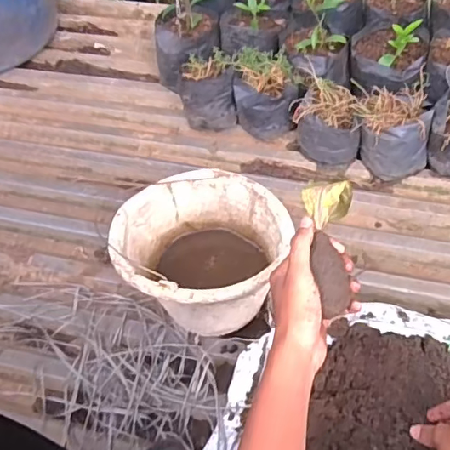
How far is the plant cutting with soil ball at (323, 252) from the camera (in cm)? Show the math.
Endpoints: (324, 182), (342, 315)
Actual span: about 13.6 cm
Apparent span = sqrt((342 - 324)^2 + (315 - 182)^2) = 134 px
Focal length: about 510 px
Depth = focal length * actual span / apparent span = 510 * 13.6 / 134 = 51.8 cm
